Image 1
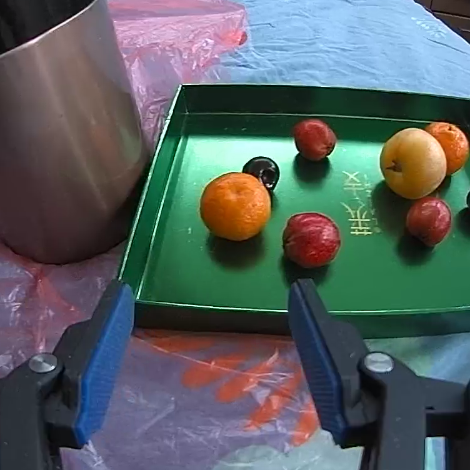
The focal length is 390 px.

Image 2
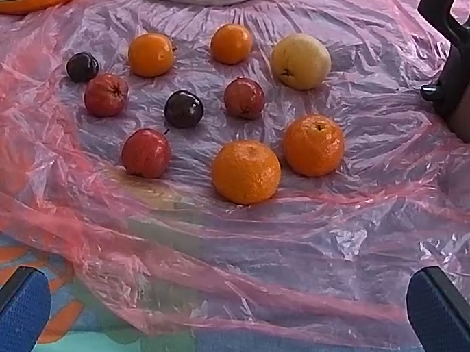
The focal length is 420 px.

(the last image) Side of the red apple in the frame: left.
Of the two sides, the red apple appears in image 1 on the right.
